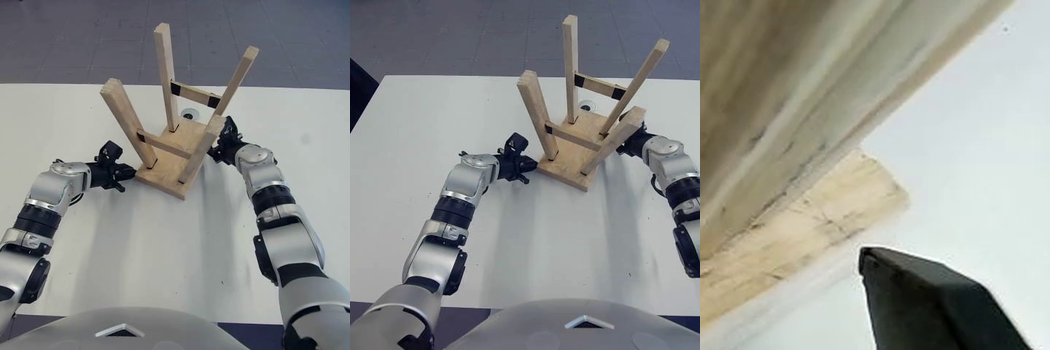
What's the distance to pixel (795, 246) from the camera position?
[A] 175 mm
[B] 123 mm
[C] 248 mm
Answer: [B] 123 mm
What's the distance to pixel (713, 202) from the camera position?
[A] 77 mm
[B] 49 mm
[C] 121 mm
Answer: [A] 77 mm
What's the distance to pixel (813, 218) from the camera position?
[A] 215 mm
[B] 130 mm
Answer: [B] 130 mm
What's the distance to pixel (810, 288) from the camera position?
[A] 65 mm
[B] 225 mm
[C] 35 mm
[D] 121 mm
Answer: [D] 121 mm
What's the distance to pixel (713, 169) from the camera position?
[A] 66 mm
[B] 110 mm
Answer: [A] 66 mm
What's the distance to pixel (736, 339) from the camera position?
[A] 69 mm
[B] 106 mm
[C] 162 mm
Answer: [B] 106 mm
